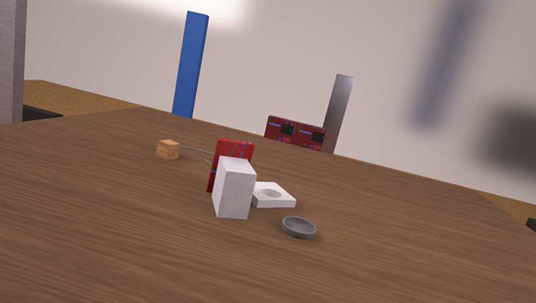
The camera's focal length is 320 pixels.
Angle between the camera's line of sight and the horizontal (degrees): 13 deg
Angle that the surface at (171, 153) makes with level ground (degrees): 90 deg
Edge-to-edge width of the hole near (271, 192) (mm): 38 mm
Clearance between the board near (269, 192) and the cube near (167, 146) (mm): 172 mm
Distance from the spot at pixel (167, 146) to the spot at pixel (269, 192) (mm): 234 mm
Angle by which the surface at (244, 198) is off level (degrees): 90 deg
